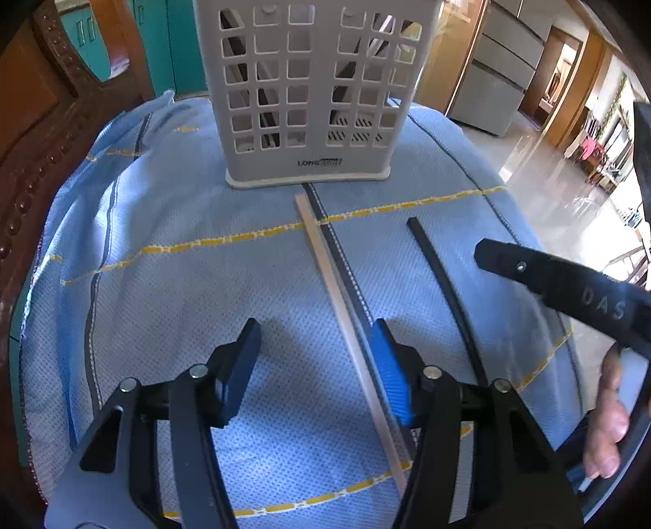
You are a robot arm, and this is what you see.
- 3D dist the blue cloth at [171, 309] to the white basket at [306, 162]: 136 millimetres
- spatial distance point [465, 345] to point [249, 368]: 124 millimetres
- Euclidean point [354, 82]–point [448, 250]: 131 millimetres
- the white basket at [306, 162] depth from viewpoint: 177 millimetres
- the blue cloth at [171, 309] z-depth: 124 millimetres
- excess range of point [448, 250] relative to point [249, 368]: 69 millimetres
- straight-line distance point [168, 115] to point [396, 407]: 335 millimetres
